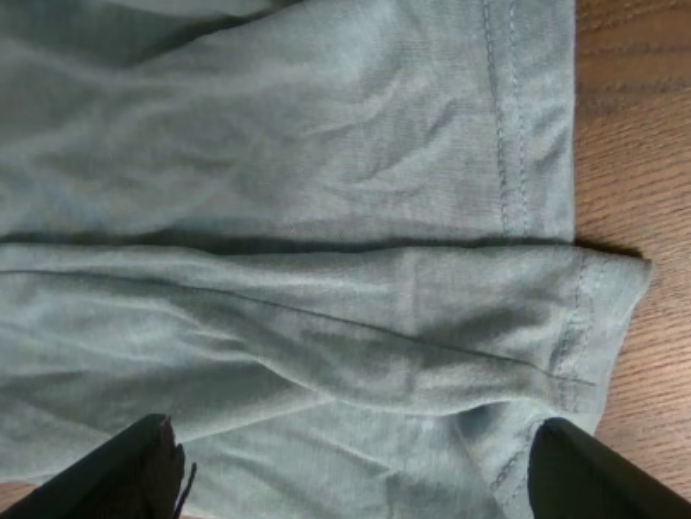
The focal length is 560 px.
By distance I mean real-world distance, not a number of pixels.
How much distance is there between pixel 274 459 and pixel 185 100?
12.6cm

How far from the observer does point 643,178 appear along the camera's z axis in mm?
159

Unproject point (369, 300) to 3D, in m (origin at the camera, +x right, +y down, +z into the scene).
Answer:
(0.008, 0.013, 0.180)

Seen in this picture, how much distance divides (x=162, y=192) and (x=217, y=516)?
121 millimetres

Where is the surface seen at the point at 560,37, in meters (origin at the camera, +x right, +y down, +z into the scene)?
(0.055, -0.057, 0.139)

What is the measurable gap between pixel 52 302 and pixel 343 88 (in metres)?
0.13

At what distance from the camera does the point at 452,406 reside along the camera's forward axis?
0.550 ft

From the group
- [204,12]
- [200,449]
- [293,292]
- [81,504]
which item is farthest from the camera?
[200,449]

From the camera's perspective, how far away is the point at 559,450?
0.278 ft

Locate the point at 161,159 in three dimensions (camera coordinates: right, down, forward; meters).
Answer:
(-0.059, -0.032, 0.177)

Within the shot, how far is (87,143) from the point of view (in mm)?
179

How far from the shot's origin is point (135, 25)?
0.17 metres

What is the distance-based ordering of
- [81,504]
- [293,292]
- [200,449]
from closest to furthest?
[81,504] < [293,292] < [200,449]

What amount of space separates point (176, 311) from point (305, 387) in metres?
0.05

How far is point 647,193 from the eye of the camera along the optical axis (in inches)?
6.32

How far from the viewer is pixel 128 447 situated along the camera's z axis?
0.08 m

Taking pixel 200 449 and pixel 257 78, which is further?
pixel 200 449

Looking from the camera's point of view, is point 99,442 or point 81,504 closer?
point 81,504

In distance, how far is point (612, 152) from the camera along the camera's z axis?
0.16 m

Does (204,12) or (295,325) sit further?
(295,325)

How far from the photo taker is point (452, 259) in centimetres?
17.1

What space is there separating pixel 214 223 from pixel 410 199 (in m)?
0.06

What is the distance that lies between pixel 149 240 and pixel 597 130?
0.14 m
